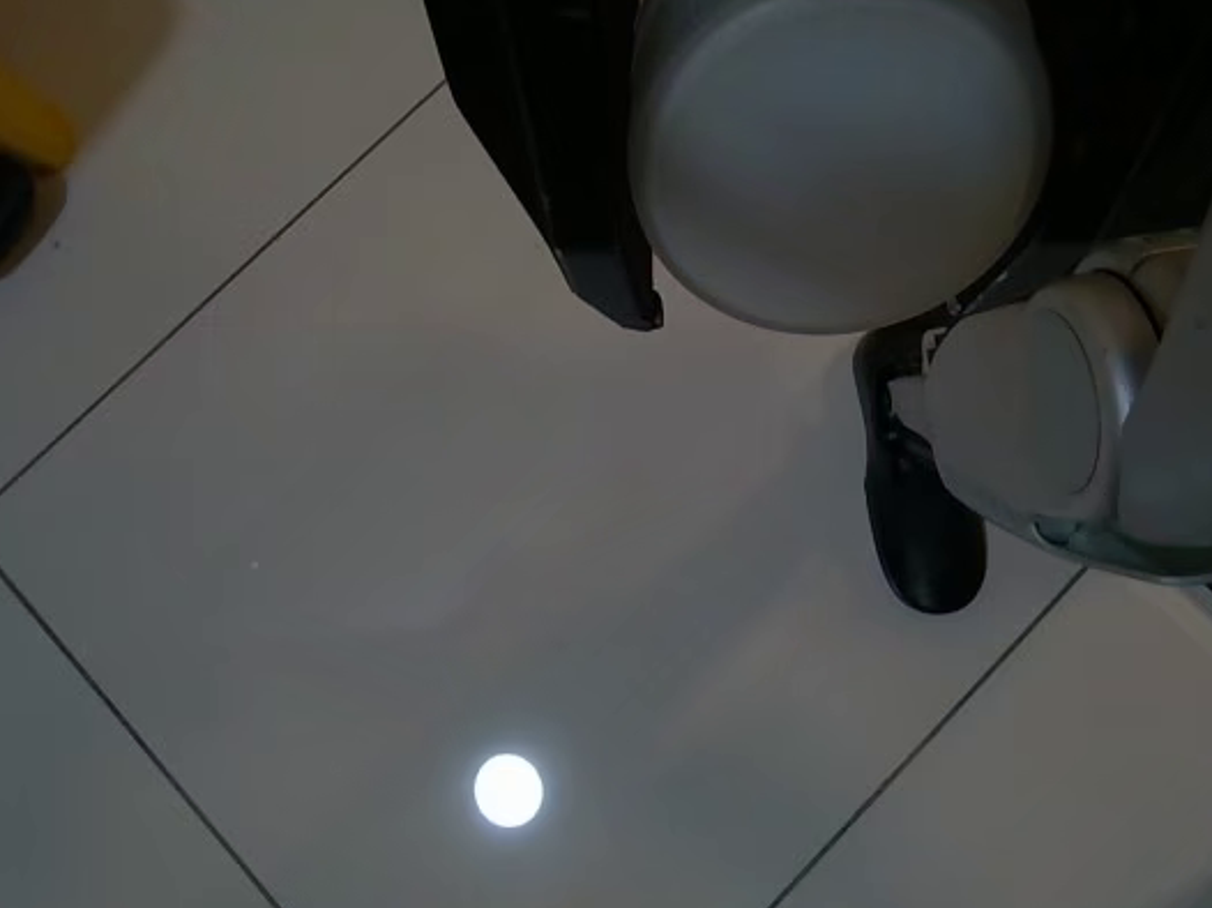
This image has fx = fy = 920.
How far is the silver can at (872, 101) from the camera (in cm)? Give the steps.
Physical span ≈ 3.4 cm
Edge pixels: (632, 101), (1049, 101)
Span in the image = 1049 - 632 = 417 px
Distance = focal length × physical span / span in the image = 920 × 3.4 / 417 = 7.5 cm
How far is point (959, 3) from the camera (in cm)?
7.0
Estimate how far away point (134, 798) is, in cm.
57.1
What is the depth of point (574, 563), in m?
0.571
